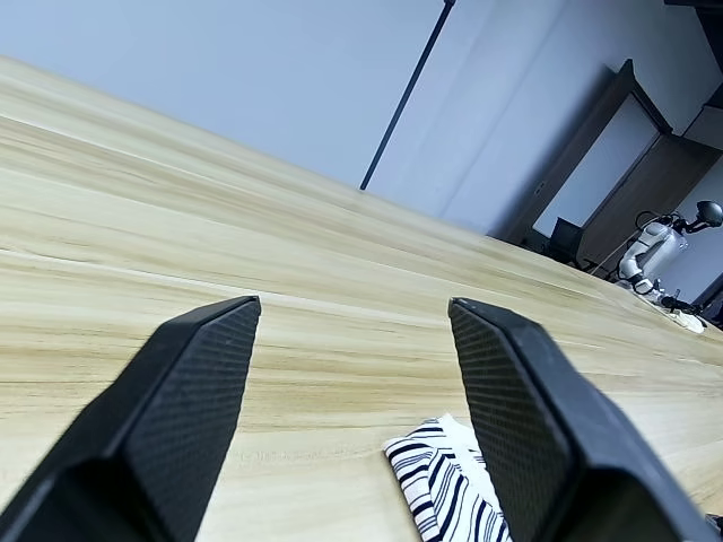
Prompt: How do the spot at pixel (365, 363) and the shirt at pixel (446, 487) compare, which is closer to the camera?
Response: the shirt at pixel (446, 487)

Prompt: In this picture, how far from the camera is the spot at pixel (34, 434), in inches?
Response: 6.1 in

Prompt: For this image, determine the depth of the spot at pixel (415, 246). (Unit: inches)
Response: 25.9 in

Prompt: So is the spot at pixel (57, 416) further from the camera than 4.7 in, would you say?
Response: yes

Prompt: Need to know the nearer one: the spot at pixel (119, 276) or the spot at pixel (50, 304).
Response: the spot at pixel (50, 304)

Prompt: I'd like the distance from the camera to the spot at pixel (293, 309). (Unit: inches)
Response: 12.7 in

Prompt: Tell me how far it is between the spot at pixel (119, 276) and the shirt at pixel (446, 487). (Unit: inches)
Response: 11.2 in

